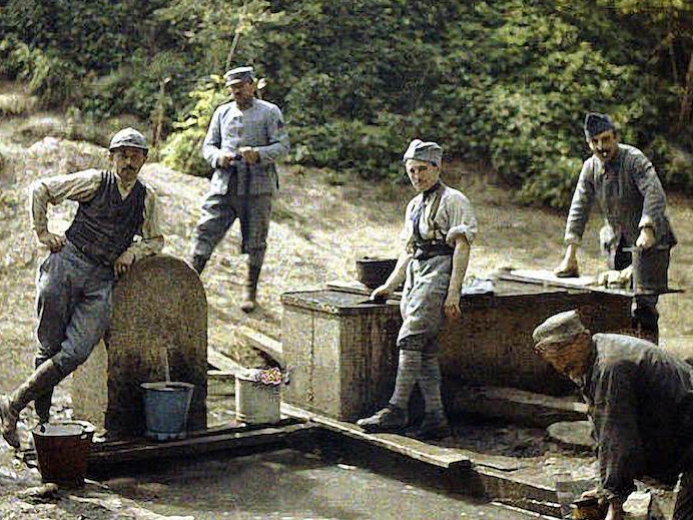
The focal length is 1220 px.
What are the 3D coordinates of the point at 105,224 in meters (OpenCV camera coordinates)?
(-1.44, -0.21, 7.33)

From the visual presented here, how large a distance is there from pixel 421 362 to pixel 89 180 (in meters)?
2.42

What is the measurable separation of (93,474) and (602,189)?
3.91m

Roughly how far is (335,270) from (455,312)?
14.5 feet

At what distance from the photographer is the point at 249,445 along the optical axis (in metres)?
7.81

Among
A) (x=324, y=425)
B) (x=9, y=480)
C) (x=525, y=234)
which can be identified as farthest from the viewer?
(x=525, y=234)

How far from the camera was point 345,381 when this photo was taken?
8.22 meters

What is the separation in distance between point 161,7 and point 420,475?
10.9 m

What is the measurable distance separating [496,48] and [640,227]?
30.4ft

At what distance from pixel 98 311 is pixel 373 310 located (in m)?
1.91

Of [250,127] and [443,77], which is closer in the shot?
[250,127]

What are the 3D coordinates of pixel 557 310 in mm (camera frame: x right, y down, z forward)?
(1485, 353, 8641)

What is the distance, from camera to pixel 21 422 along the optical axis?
799cm

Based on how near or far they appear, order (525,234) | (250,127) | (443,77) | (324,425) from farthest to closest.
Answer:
(443,77) → (525,234) → (250,127) → (324,425)

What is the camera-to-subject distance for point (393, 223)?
45.6 ft

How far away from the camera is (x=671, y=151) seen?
53.3 feet

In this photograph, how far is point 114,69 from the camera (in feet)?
52.5

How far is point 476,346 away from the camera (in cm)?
856

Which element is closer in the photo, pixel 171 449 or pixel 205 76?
pixel 171 449

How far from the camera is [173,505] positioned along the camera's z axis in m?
6.70

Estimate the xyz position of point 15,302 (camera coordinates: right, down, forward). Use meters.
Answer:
(-2.90, 0.37, 10.68)

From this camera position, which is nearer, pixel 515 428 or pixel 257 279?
pixel 515 428

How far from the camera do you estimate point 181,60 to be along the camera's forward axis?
15.9 metres
